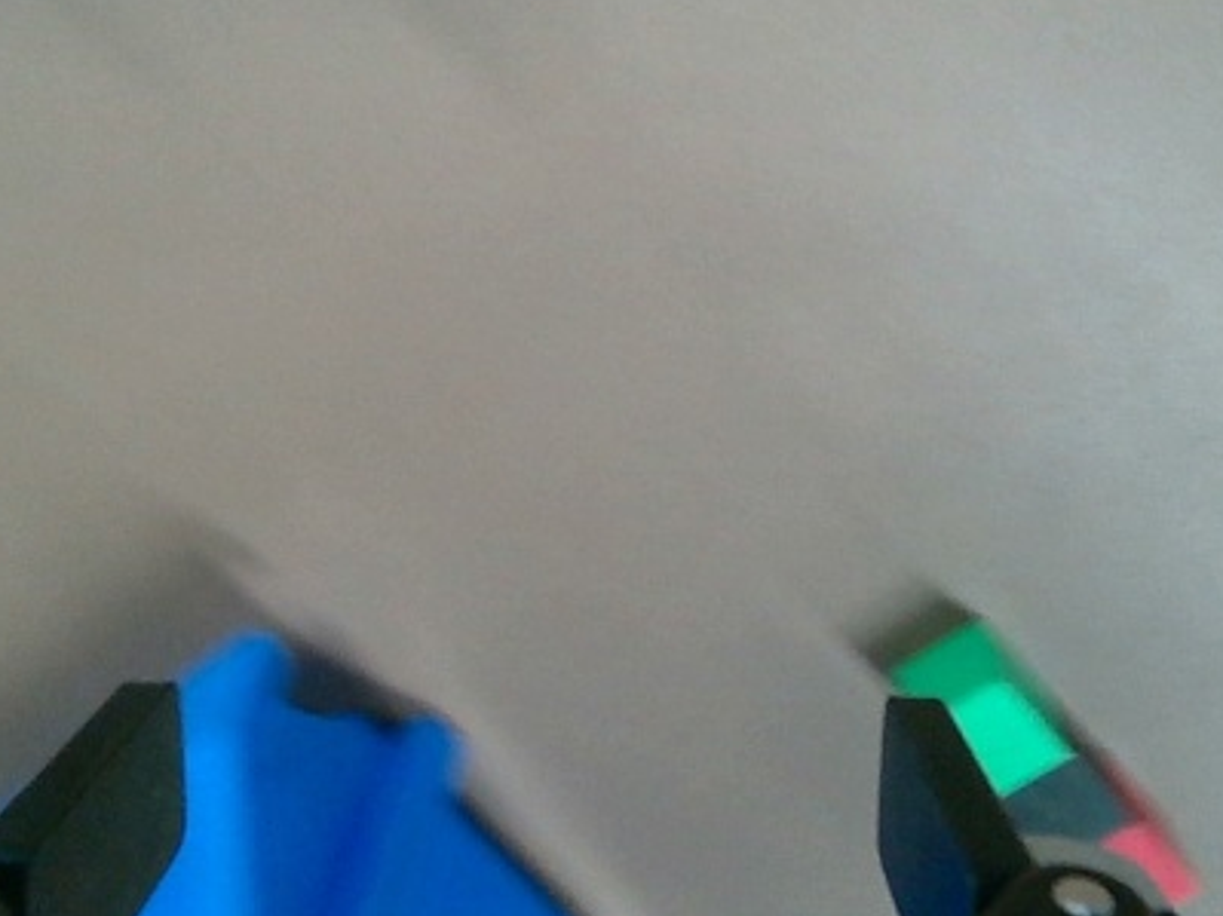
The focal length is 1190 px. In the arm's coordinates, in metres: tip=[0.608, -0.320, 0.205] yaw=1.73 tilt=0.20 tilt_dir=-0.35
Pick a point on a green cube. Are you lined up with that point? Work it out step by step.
Green cube: at (982, 703)
Going straight down, the gripper lands at: (637, 354)
Gap right in the picture ≈ 0.104 m
Gap up in the picture ≈ -0.105 m
Picture right, in the arm's axes = (cos(yaw), sin(yaw)) = (cos(1.73), sin(1.73)) = (-0.159, 0.987)
Picture up, in the arm's axes = (-sin(yaw), cos(yaw)) = (-0.987, -0.159)
Move = gap right × picture right + gap up × picture up = 0.104 × (-0.159, 0.987) + (-0.105) × (-0.987, -0.159) = (0.087, 0.119) m
Goal = tip + move = (0.608, -0.320) + (0.087, 0.119) = (0.695, -0.201) m
Length of the move = √(0.087² + 0.119²) = 0.147 m
Lined up (within 0.02 m)? 0.147 ≥ 0.02, so no
